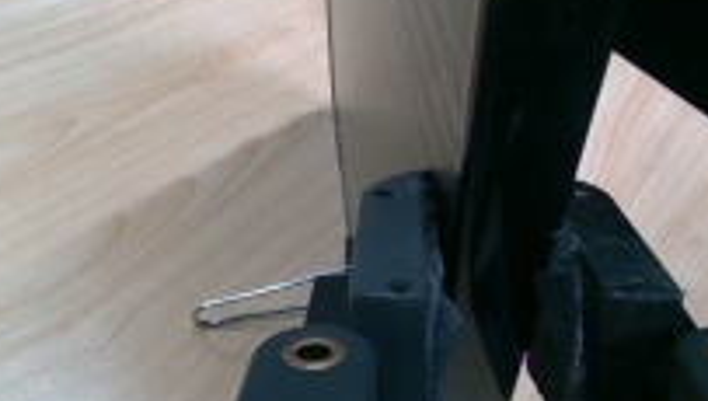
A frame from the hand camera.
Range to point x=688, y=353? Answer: The depth is 7.2 centimeters.
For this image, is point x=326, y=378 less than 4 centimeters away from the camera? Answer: No
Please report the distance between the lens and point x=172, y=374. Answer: I'd say 30.8 centimeters.
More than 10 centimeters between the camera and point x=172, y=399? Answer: Yes
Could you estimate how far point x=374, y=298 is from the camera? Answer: Around 7.9 centimeters.
